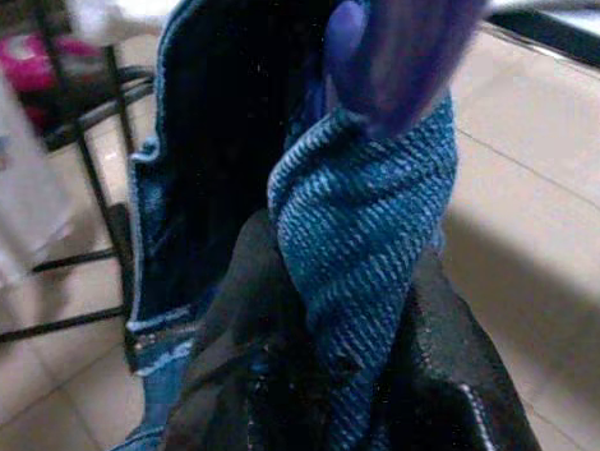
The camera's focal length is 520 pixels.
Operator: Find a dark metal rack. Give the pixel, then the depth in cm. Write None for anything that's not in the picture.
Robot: (x=87, y=162), 54 cm
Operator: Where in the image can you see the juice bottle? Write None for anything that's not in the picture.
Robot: None
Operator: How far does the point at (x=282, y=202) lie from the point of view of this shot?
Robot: 6 cm
